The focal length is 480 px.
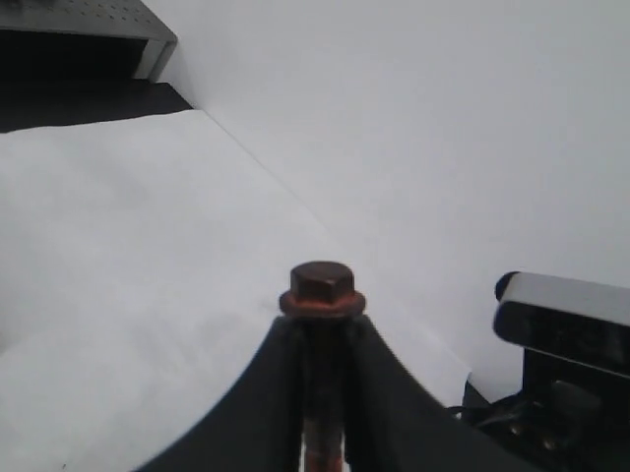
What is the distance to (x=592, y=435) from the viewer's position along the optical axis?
19.6 centimetres

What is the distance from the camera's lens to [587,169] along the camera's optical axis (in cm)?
54.9

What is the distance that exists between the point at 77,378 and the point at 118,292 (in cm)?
8.7

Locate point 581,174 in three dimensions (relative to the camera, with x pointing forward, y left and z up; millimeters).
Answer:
(553, -299, 46)

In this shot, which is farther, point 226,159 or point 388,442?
point 226,159

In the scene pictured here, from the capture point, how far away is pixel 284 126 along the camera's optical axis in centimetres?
69.2

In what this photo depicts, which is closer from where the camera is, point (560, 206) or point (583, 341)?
point (583, 341)

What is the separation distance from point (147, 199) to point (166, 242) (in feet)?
0.198

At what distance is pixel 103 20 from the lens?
0.620 metres

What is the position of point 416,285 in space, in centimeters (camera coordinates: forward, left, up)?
(67.8, -14.1, -9.9)

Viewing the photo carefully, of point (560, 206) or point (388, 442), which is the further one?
point (560, 206)

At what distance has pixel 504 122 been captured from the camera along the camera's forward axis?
0.569 m

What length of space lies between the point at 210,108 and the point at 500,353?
0.540 meters

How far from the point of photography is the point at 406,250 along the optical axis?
0.669 m

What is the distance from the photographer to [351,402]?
9.2 cm

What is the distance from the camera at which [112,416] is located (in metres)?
0.366

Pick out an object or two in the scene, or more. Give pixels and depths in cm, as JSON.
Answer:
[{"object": "copper-coloured bolt", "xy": [321, 287], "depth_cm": 10.8}]

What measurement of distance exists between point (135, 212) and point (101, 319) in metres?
0.135
